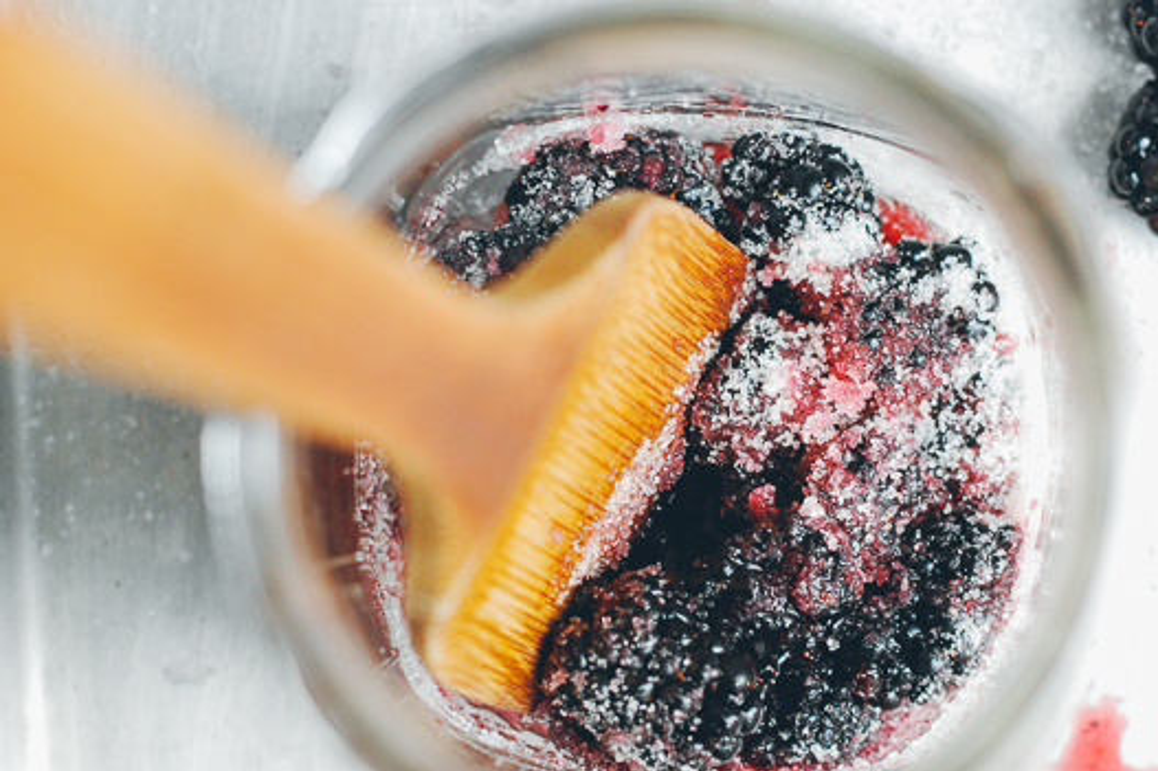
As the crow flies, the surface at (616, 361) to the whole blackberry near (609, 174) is 28 millimeters.
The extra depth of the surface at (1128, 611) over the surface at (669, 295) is 43 millimeters.
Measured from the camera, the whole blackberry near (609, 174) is 169 millimeters away.
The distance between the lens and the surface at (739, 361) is 165 millimeters.
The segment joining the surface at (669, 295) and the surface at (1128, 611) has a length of 83 millimeters.
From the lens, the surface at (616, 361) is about 152 millimeters away.
